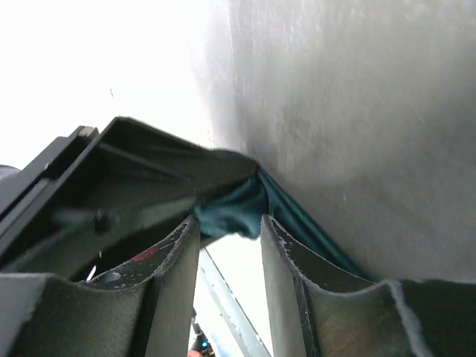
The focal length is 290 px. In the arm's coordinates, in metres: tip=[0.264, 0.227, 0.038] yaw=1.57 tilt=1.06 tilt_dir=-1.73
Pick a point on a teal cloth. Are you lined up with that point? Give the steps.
Teal cloth: pixel (235, 212)
Going straight down, the gripper lands at: (265, 205)
Error right in the picture ≈ -0.001 m
Error up in the picture ≈ 0.004 m
Picture right, in the arm's axes = (cos(yaw), sin(yaw)) = (cos(1.57), sin(1.57)) = (0.001, 1.000)
Picture up, in the arm's axes = (-sin(yaw), cos(yaw)) = (-1.000, 0.001)
Move = error right × picture right + error up × picture up = -0.001 × (0.001, 1.000) + 0.004 × (-1.000, 0.001) = (-0.004, -0.001) m
Goal = tip + move = (0.264, 0.227) + (-0.004, -0.001) = (0.260, 0.226) m
Distance to move = √((-0.004)² + (-0.001)²) = 0.004 m
Lined up (within 0.02 m)? 0.004 < 0.02, so yes
